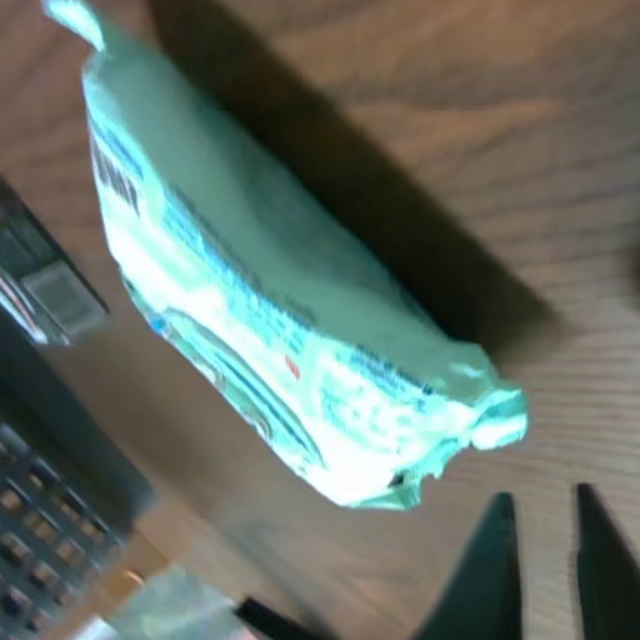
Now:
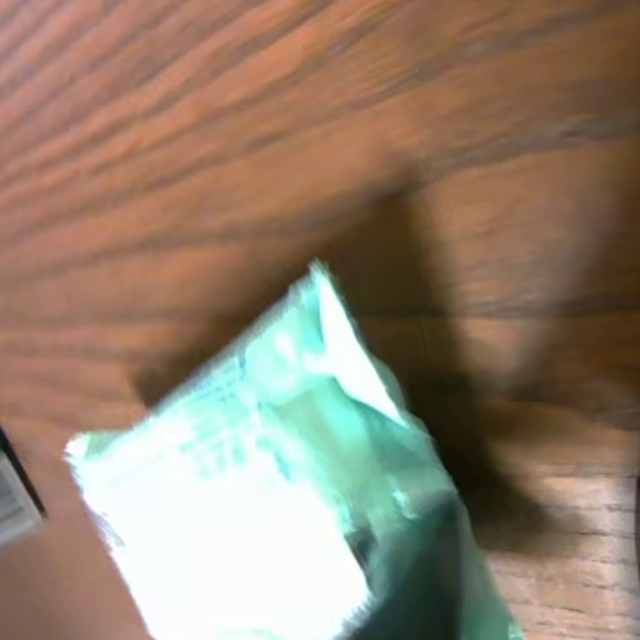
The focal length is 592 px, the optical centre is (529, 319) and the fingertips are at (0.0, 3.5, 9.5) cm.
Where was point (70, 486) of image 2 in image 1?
[115, 281]
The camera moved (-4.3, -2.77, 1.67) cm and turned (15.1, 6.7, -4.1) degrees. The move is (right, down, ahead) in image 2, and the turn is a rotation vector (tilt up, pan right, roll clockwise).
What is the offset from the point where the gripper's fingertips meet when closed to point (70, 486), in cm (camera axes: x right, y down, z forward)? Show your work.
In image 1: (115, 281)
Lens distortion: small
With the camera's turn undone = (115, 281) rotated by (-15.1, -6.7, 4.1) degrees = (-5, 407)
Disparity in y = 407 - 486 = -79 px
Pixels from centre = 407 - 319 = 88 px
Depth = (focal length · move down - pixels from centre · move ahead) / disparity = (592 · (-2.77) - 88 · 1.67) / (-79) = (-1639.84 - 146.96) / (-79) = -1786.8 / (-79) = 22.6 cm
Right of the camera ≈ -17.8 cm
Down from the camera ≈ 6.5 cm
Offset = (right, down, depth) - fingertips = (-17.8, 6.5, 22.6) - (0.0, 3.5, 9.5) = (-17.8, 3.0, 13.1) cm
Is that point where the fingertips would close? no
